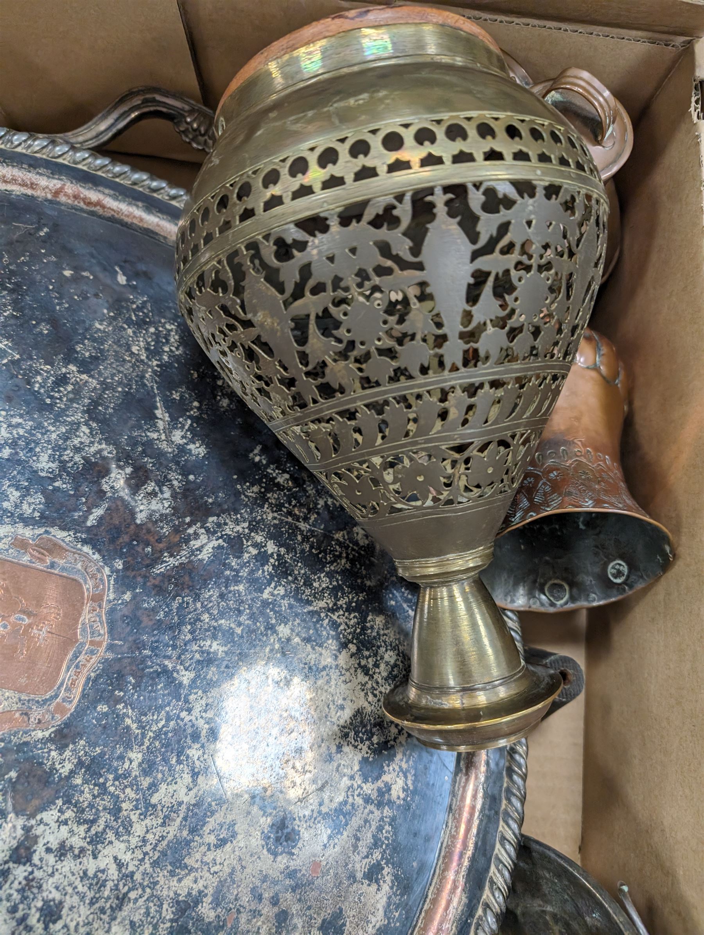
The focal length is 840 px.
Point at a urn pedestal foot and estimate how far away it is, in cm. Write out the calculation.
Location: (466, 663)
Opposite edges: (441, 558), (484, 749)
Size in the image = √((484 − 441)² + (749 − 558)²) = 196 px
Actual size ≈ 9.7 cm
Distance = focal length × actual size / size in the image = 840 × 9.7 / 196 = 41.6 cm
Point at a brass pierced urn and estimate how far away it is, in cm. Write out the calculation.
Location: (402, 309)
Opposite edges: (352, 12), (475, 747)
Size in the image = √((475 − 352)² + (747 − 12)²) = 745 px
Actual size ≈ 30.7 cm
Distance = focal length × actual size / size in the image = 840 × 30.7 / 745 = 34.6 cm
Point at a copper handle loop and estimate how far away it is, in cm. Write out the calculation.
Location: (587, 92)
Opposite edges: (557, 77), (617, 118)
Size in the image = √((617 − 557)² + (118 − 77)²) = 73 px
Actual size ≈ 3.9 cm
Distance = focal length × actual size / size in the image = 840 × 3.9 / 73 = 44.9 cm
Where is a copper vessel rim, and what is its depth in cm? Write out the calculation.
Location: (347, 26)
Opposite edges: (226, 88), (470, 20)
Size in the image = √((470 − 226)² + (88 − 20)²) = 253 px
Actual size ≈ 10.9 cm
Distance = focal length × actual size / size in the image = 840 × 10.9 / 253 = 36.2 cm
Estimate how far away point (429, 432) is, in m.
0.353
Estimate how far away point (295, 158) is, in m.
0.324
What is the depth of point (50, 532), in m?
0.407
